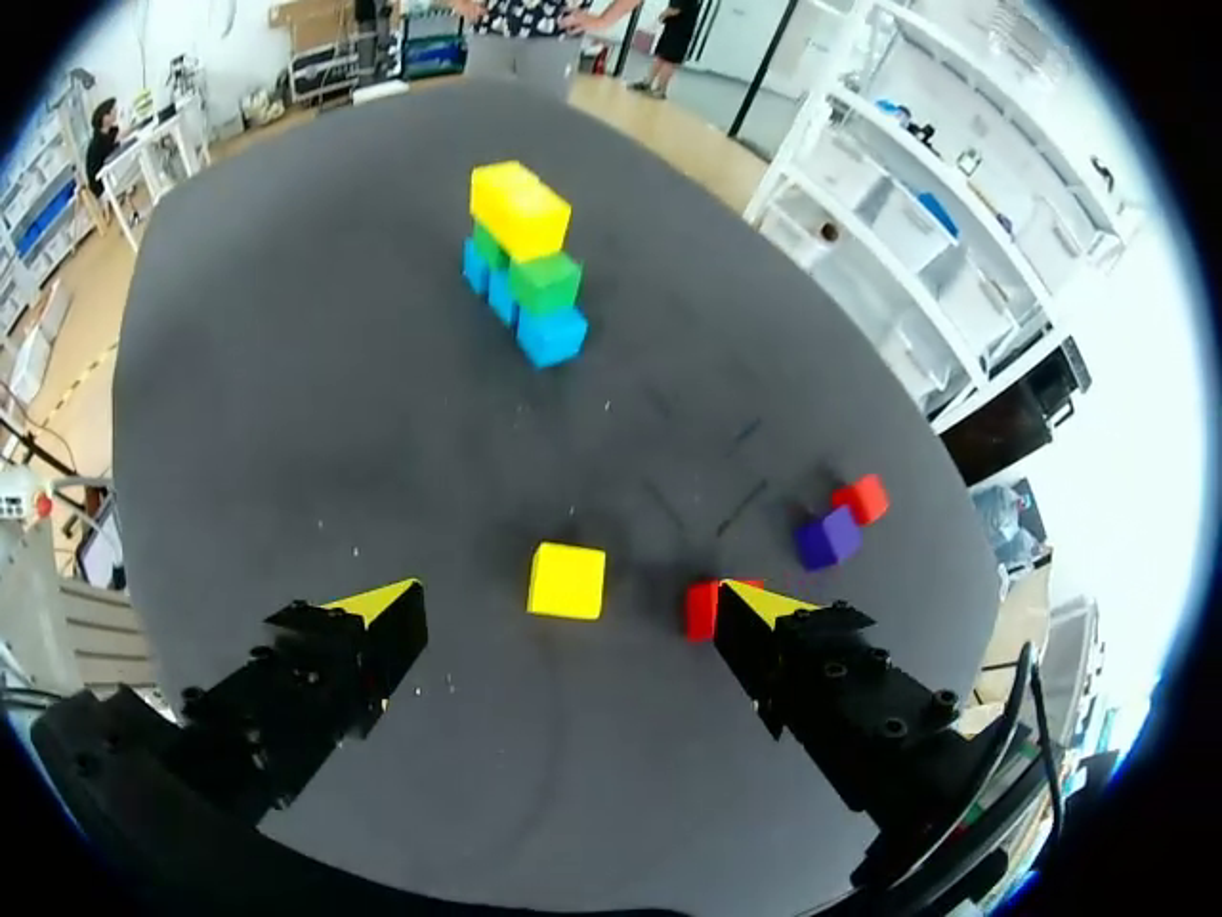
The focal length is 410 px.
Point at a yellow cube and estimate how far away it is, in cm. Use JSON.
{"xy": [568, 579], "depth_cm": 16.7}
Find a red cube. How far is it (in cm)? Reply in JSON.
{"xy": [705, 608], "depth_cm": 18.1}
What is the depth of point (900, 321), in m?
1.148
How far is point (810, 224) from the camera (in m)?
1.220
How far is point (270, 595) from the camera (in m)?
0.155
